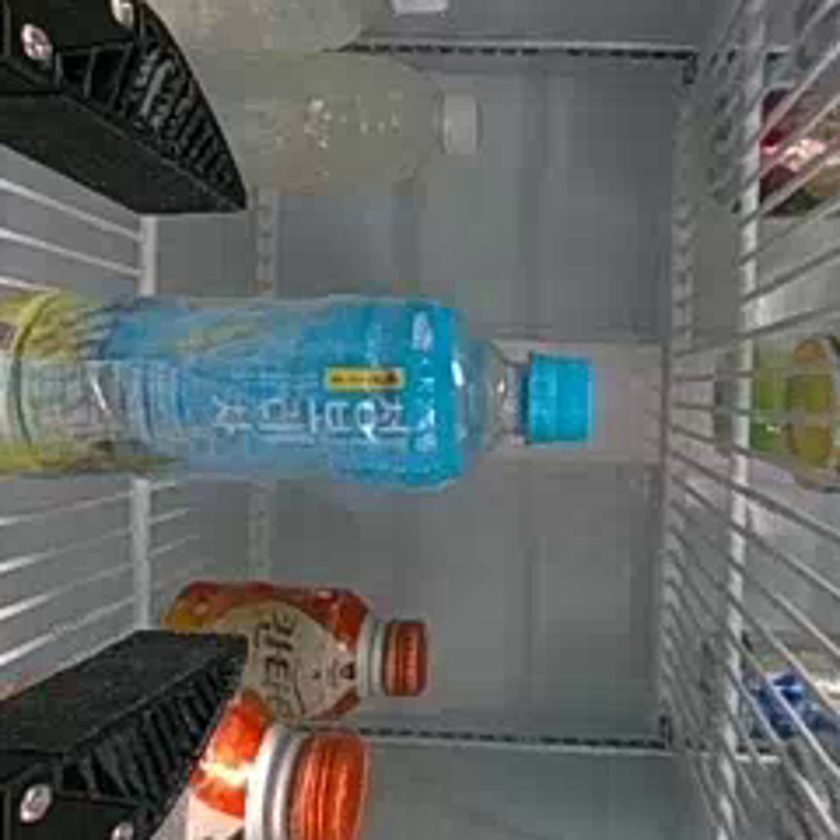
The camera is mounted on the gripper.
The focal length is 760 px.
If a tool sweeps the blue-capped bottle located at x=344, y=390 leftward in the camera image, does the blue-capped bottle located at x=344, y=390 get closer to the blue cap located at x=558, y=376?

no

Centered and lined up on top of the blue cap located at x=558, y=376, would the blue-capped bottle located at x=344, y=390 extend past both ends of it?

yes

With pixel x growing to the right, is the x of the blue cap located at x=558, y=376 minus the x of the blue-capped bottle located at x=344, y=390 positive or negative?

positive

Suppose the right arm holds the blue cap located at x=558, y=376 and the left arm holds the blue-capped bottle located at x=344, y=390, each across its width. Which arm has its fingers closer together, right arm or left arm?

right arm

